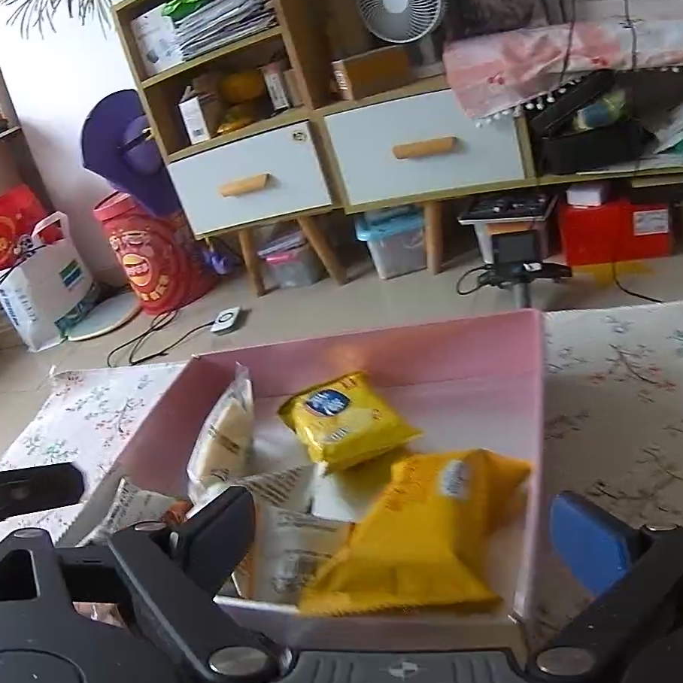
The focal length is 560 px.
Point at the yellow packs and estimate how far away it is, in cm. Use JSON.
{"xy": [344, 415], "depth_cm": 32.1}
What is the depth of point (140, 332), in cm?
141.2
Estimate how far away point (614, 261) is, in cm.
107.2
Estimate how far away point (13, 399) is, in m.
1.340
